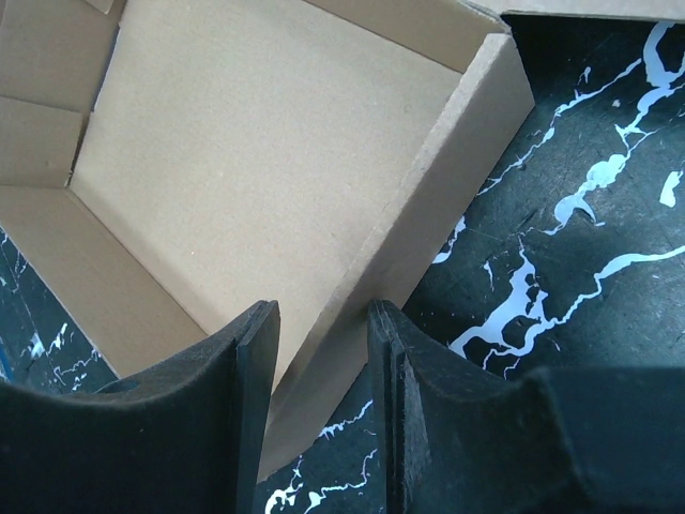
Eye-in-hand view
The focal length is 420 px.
Estimate depth: pixel column 605, row 71.
1) 0.044 m
2) 0.080 m
3) 0.254 m
4) 0.142 m
4
Depth to pixel column 488, row 485, please.
1) 0.099 m
2) 0.066 m
3) 0.030 m
4) 0.044 m
4
distance from camera to pixel column 21, row 357?
1) 0.265 m
2) 0.374 m
2
Would pixel column 223, row 270 be more than 0.1 m from the camera in this shot?
1) No
2) Yes
2
What is the depth value of pixel column 126, row 146?
1) 0.157 m
2) 0.278 m
3) 0.089 m
4) 0.492 m
2
From pixel column 126, row 146, how far is pixel column 223, row 270?
1) 0.257 m
2) 0.121 m
3) 0.550 m
2
